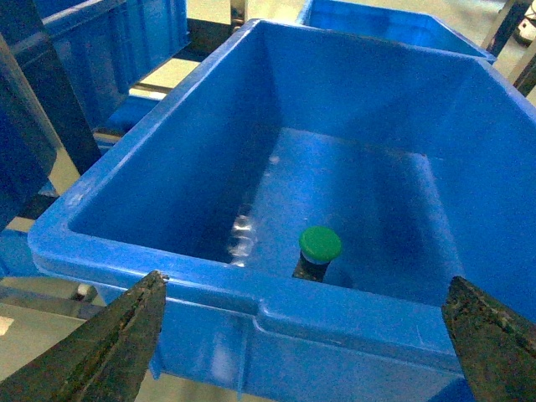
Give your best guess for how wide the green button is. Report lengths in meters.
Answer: 0.037
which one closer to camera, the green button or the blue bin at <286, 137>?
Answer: green button
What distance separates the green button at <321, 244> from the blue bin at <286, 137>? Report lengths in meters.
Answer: 0.329
